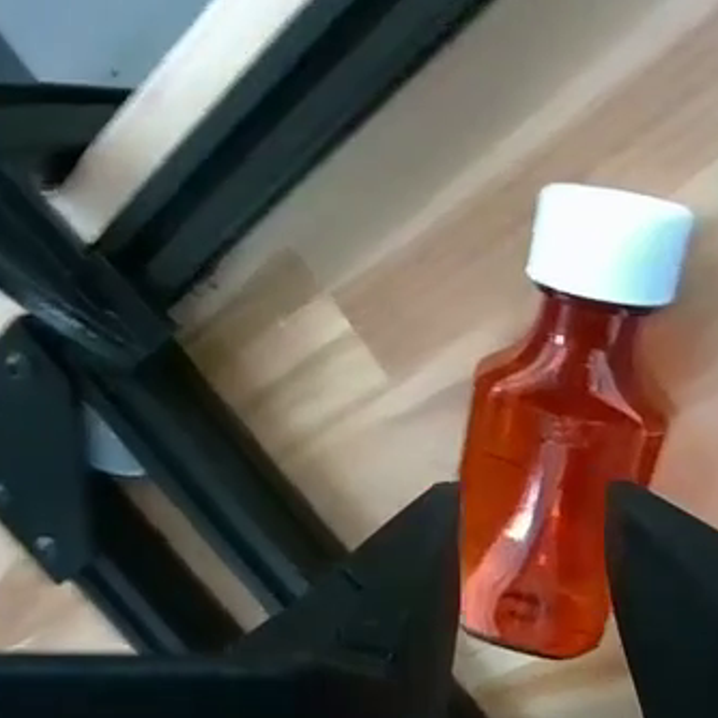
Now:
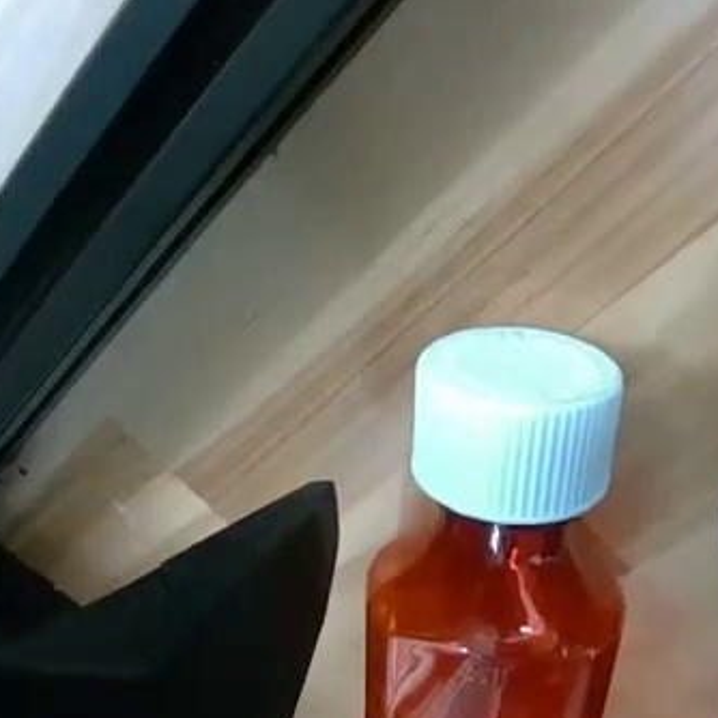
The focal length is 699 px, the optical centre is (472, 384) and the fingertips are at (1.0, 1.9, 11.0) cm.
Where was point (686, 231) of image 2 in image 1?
out of view
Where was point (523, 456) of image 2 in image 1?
[616, 247]
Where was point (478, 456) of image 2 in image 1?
[583, 245]
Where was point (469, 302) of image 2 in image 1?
[584, 163]
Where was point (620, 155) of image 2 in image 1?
[704, 61]
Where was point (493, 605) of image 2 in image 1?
[575, 370]
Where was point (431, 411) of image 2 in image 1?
[551, 211]
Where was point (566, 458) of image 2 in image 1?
[646, 254]
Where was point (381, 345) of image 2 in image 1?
[513, 196]
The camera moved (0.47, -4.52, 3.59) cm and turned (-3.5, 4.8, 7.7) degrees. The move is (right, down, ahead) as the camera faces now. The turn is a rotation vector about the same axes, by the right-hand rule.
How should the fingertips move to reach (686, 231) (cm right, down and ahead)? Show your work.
Match in image 1: out of view, so can't triangulate
Depth by eye ≈ 10.5 cm
Right of the camera = (x - centre x) * depth / focal length = (686 - 472) * 10.5 / 699 = 3.2 cm
Down from the camera = (y - centre y) * depth / focal length = (231 - 384) * 10.5 / 699 = -2.3 cm
From the fingertips = (right, down, depth) - fingertips = (3.2, -2.3, 10.5) - (1.0, 1.9, 11.0) = (2.2, -4.2, -0.5) cm
If I closed now, would that point be between the fingertips? no
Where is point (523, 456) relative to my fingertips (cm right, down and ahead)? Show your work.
Match in image 1: (616, 247)
Lens distortion: small
Corrected for the turn = (616, 247) rotated by (3.5, -4.8, -7.7) degrees = (535, 190)
Parallax in y = 190 - 456 = -266 px
Pixels from centre = 190 - 384 = -194 px
Depth = (focal length * move down - pixels from centre * move ahead) / parallax = (699 * (-4.52) - (-194) * 3.59) / (-266) = (-3159.48 - (-696.46)) / (-266) = -2463.02 / (-266) = 9.3 cm
Right of the camera = (x - centre x) * depth / focal length = (523 - 472) * 9.3 / 699 = 0.7 cm
Down from the camera = (y - centre y) * depth / focal length = (456 - 384) * 9.3 / 699 = 1.0 cm
From the fingertips = (right, down, depth) - fingertips = (0.7, 1.0, 9.3) - (1.0, 1.9, 11.0) = (-0.3, -0.9, -1.7) cm
If I closed now, would that point be between the fingertips? maybe
